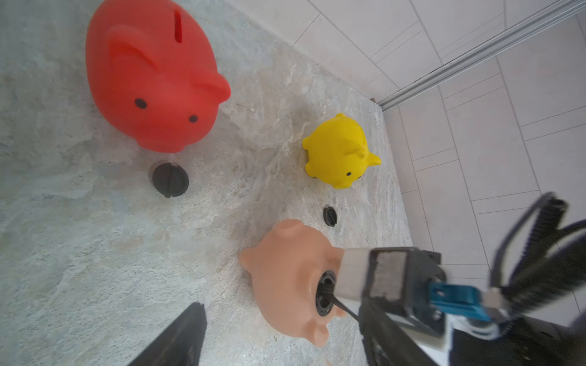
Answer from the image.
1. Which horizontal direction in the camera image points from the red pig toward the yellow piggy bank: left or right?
right
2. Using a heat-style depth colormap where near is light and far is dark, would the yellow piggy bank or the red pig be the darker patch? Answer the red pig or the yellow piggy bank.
the yellow piggy bank
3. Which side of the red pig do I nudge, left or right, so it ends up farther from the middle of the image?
right
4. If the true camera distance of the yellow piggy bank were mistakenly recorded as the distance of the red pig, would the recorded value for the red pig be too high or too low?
too high
